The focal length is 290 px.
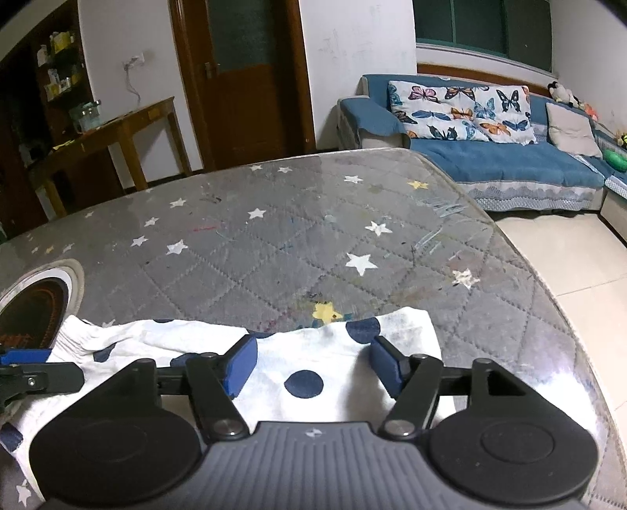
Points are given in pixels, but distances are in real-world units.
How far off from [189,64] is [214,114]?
496mm

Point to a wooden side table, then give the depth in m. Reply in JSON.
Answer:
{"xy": [116, 129], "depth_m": 1.083}

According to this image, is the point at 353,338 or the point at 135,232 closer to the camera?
the point at 353,338

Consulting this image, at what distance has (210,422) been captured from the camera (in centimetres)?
5.7

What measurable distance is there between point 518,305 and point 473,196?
1.33m

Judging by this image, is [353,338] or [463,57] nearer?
[353,338]

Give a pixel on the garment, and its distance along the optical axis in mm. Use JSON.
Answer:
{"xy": [337, 345], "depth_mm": 148}

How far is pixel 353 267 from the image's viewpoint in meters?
0.24

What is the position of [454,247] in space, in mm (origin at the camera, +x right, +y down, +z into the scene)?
(130, -23, 244)

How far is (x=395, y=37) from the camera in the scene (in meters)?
1.43

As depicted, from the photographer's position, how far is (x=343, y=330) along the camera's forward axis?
0.15m

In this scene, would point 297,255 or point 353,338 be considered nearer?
point 353,338

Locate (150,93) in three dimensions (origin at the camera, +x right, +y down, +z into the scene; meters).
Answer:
(-1.184, -1.309, 1.593)

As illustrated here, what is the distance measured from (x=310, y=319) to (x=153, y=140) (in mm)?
2295

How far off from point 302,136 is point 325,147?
0.878ft

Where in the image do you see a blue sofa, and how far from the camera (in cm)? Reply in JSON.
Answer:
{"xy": [490, 165], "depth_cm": 120.9}

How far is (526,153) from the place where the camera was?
4.363 ft

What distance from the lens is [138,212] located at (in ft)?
1.26

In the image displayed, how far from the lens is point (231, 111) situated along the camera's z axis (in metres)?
1.95

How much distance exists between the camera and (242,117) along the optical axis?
1.99m
